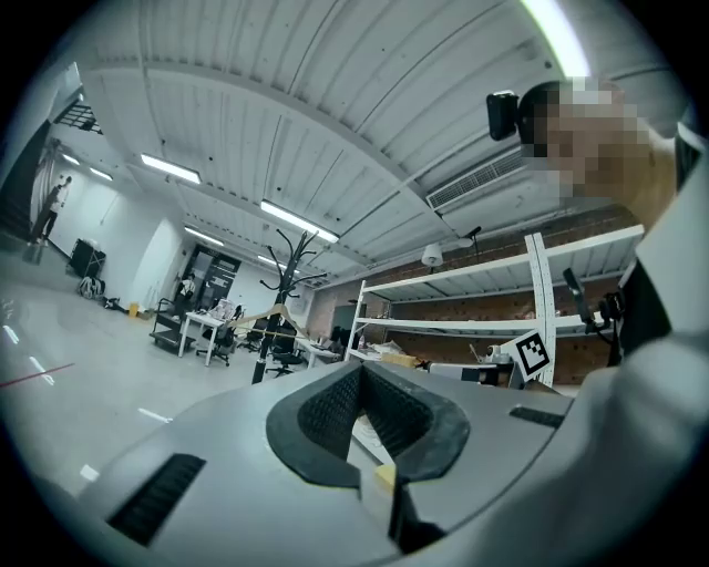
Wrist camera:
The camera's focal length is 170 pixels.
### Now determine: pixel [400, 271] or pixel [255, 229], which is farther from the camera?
Pixel [255, 229].

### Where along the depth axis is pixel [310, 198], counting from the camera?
2.26 meters.

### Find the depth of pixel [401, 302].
2.49 meters.

